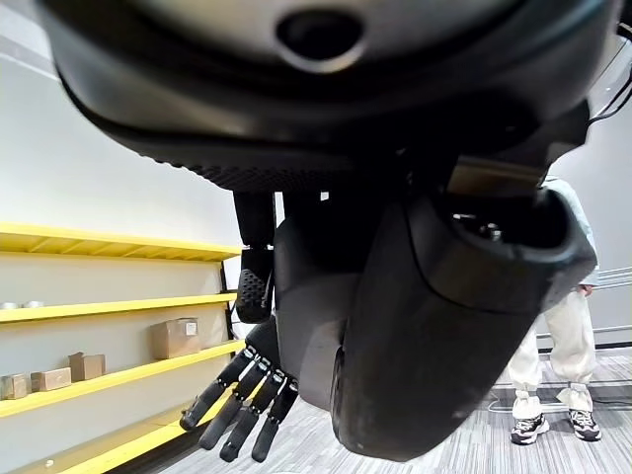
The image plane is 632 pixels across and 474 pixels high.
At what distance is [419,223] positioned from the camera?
0.209 feet

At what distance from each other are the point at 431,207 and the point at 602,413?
183.3 centimetres

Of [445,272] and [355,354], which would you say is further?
[355,354]

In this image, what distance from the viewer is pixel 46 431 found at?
132.8 centimetres

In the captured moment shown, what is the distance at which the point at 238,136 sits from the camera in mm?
60

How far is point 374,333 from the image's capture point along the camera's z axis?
8.0cm

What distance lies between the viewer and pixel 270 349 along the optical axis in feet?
1.005

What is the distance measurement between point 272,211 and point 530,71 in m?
0.105

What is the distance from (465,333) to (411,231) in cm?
2.8

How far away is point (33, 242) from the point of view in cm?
141.4

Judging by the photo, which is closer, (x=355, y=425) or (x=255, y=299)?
(x=355, y=425)

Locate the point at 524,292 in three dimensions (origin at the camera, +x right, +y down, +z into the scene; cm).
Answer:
(4.1, 0.9, 6.2)

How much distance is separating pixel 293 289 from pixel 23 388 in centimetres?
172.7

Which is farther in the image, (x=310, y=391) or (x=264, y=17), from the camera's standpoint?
(x=310, y=391)

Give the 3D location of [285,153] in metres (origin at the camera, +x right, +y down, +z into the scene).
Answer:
(-0.009, -0.020, 0.063)

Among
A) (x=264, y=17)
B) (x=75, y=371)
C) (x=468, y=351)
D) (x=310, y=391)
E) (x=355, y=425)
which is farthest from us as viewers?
(x=75, y=371)

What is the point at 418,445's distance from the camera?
9.6cm

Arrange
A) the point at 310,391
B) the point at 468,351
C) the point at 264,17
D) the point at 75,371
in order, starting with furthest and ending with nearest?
the point at 75,371 → the point at 310,391 → the point at 468,351 → the point at 264,17

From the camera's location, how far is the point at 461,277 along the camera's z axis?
2.45 inches

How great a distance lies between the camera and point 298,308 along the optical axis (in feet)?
0.338

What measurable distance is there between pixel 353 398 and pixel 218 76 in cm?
9.1

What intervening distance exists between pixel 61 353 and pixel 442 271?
2.025 meters

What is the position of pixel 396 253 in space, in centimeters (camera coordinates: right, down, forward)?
(1.6, 0.1, 7.0)
